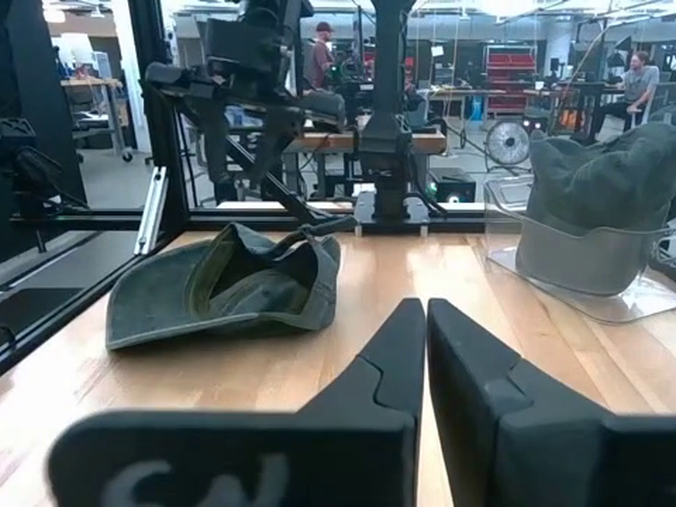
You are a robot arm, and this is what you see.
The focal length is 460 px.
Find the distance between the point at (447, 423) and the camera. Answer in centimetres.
roughly 8.6 cm
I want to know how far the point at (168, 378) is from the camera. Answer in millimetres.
roughly 428 mm
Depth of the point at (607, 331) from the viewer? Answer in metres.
roughly 0.465 m
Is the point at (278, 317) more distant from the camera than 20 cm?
yes
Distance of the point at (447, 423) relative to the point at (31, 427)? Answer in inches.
roughly 15.8 in
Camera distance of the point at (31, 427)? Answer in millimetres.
roughly 377 mm
